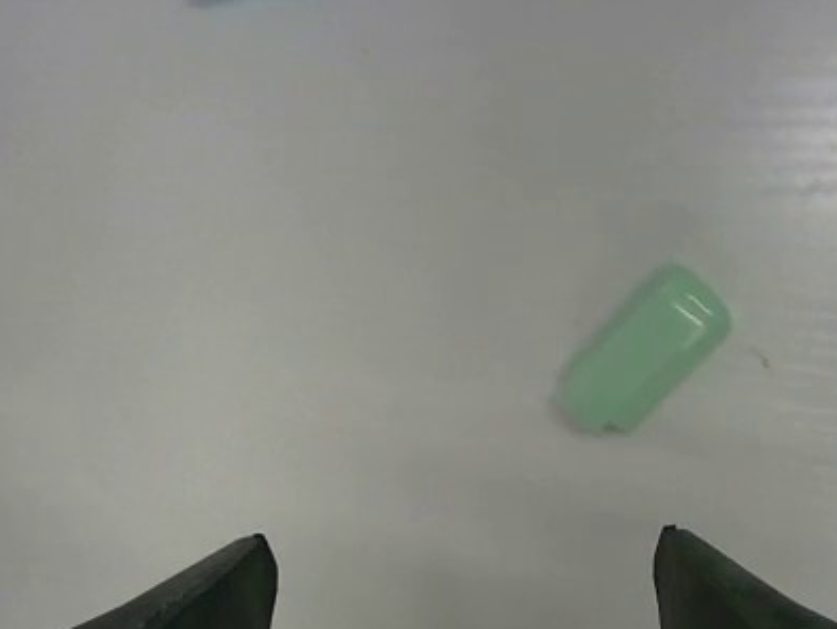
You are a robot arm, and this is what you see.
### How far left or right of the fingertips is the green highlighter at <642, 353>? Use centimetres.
Probably 4.2 cm to the right.

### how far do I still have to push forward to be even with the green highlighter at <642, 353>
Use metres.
0.068 m.

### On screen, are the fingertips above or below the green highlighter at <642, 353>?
The fingertips appear below the green highlighter at <642, 353> in the image.

